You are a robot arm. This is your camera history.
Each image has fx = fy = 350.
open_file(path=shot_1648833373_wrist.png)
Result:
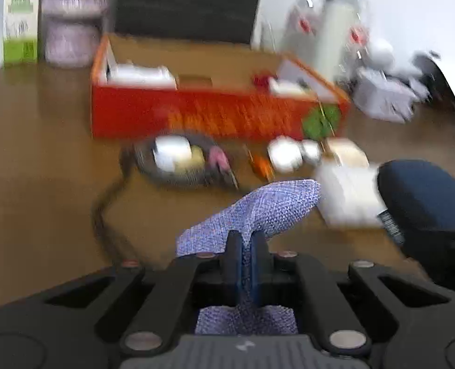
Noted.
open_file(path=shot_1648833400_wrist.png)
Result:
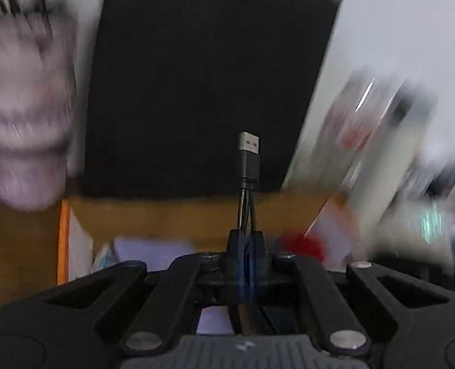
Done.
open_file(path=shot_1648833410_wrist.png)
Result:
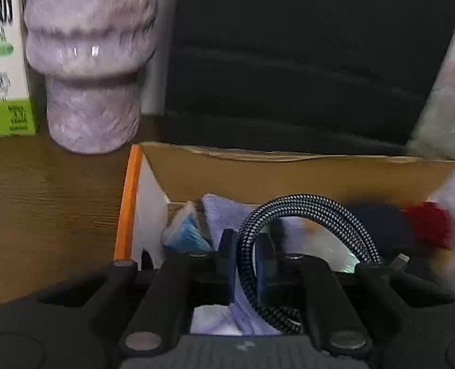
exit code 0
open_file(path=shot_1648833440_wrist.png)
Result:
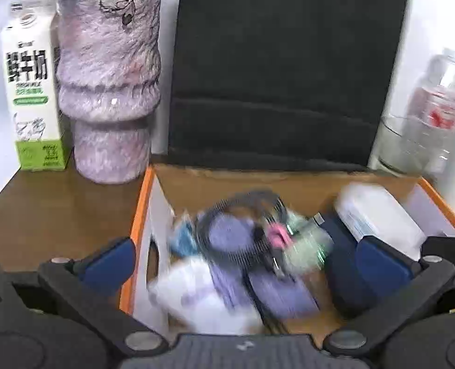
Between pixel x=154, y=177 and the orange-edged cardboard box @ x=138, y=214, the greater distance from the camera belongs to pixel x=154, y=177.
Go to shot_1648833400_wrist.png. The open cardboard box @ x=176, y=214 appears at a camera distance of 0.375 meters.
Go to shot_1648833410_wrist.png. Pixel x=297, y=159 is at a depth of 0.284 meters.
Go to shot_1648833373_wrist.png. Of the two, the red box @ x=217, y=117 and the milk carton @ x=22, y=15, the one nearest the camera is the red box.
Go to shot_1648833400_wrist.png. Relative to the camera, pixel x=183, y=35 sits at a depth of 0.325 meters.
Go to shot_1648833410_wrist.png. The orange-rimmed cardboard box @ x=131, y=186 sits 0.223 meters from the camera.
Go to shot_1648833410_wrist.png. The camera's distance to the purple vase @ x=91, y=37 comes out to 0.254 meters.
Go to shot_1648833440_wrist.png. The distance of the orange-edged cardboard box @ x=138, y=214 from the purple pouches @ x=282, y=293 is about 0.143 meters.
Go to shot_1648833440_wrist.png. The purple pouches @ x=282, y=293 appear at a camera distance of 0.296 meters.
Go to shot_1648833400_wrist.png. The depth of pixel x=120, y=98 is 0.346 meters.
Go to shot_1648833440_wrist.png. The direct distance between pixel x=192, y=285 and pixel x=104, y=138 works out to 0.224 meters.
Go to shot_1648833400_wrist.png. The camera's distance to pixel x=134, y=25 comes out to 0.307 meters.
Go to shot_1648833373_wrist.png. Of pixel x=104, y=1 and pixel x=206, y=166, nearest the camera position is pixel x=206, y=166.
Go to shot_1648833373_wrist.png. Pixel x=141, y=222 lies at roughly 0.289 meters from the camera.
